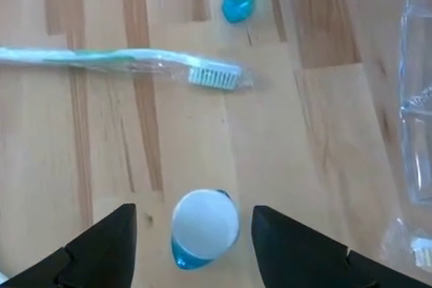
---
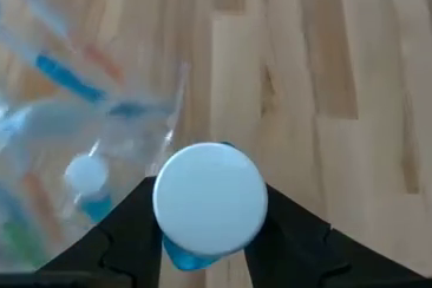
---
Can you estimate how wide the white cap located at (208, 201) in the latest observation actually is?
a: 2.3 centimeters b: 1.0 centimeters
a: 2.3 centimeters
